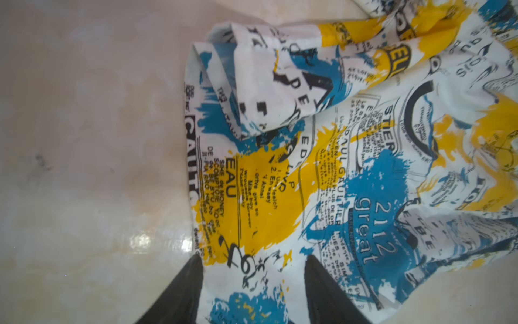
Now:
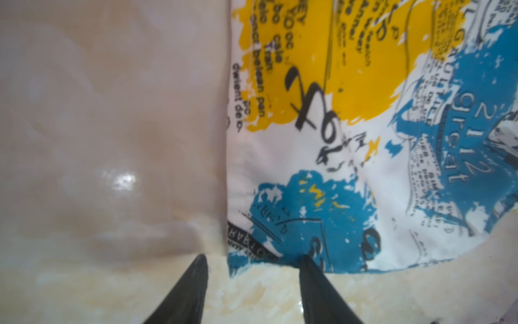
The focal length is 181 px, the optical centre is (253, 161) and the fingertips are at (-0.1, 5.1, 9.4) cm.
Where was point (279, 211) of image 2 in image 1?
[230, 317]
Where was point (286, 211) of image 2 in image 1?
[235, 318]
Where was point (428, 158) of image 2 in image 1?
[339, 251]
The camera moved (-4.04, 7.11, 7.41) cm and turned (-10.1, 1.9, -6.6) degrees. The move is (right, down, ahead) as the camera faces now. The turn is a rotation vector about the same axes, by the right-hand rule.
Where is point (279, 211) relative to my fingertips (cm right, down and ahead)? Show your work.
Same point in image 1: (230, 317)
Lens distortion: small, but non-square pixels can throw off triangulation
Depth ~ 9.7 cm
Right of the camera ~ 1.4 cm
Down from the camera ~ 2.5 cm
Offset = (right, down, depth) - fingertips = (1.4, 2.5, 9.7) - (-0.1, 5.1, 9.4) = (1.5, -2.6, 0.3) cm
Between the fingers? no
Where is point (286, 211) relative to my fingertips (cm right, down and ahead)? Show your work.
Same point in image 1: (235, 318)
Lens distortion: small, but non-square pixels can throw off triangulation
Depth ~ 9.8 cm
Right of the camera ~ 1.8 cm
Down from the camera ~ 2.5 cm
Offset = (right, down, depth) - fingertips = (1.8, 2.5, 9.8) - (-0.1, 5.1, 9.4) = (1.9, -2.6, 0.4) cm
Between the fingers? no
